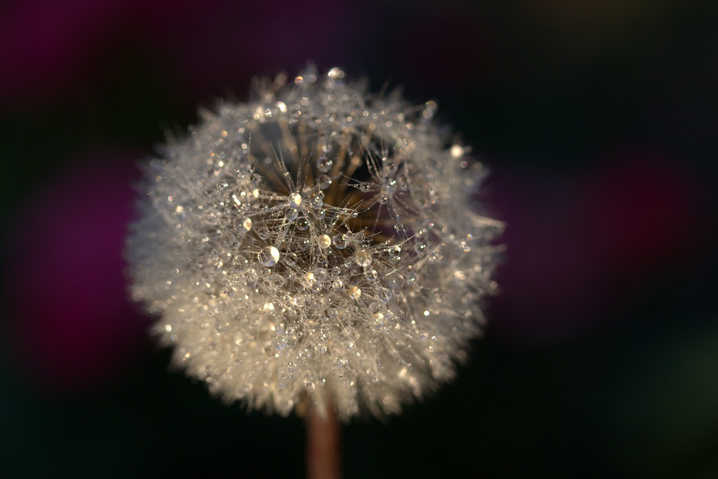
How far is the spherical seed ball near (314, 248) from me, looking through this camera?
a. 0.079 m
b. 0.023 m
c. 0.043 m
a
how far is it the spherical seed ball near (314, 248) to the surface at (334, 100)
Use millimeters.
20 mm
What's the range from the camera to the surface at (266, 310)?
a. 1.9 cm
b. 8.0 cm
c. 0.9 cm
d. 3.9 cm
b
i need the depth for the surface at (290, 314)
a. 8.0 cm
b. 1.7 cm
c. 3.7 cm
a
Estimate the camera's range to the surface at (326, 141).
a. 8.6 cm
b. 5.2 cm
a
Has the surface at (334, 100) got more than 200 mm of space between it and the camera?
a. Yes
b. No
b
